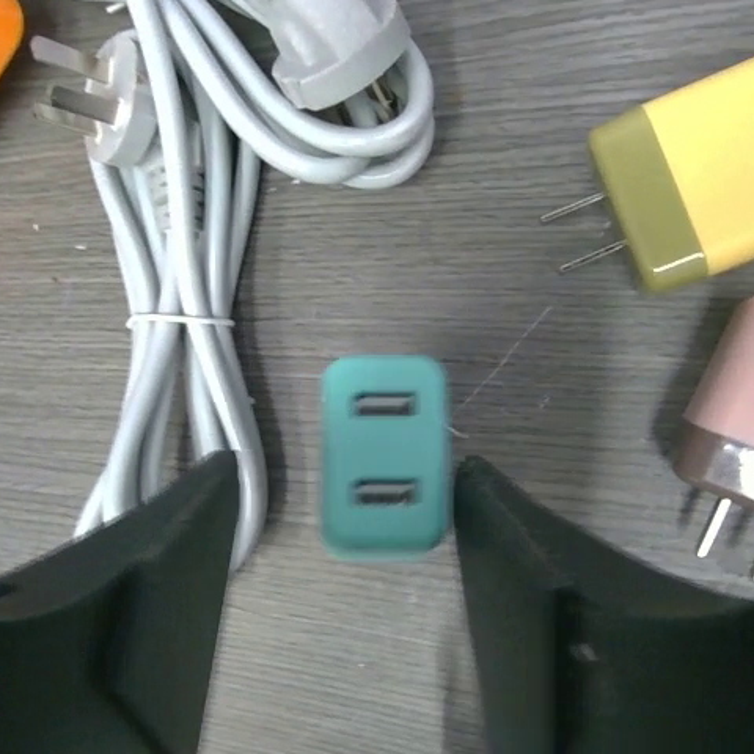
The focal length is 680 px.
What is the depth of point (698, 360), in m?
0.17
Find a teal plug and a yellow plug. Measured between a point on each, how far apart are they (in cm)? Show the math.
Teal plug: at (385, 391), depth ≈ 12.3 cm
Yellow plug: at (723, 165), depth ≈ 13.9 cm
Offset in the image plane ≈ 8.4 cm
Depth offset = 13.9 - 12.3 = 1.6 cm
Total distance = sqrt(offset in the image plane^2 + depth offset^2) = sqrt(8.4^2 + 1.6^2) = 8.6 cm
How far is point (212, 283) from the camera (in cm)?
19.1
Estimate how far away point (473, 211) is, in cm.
18.7
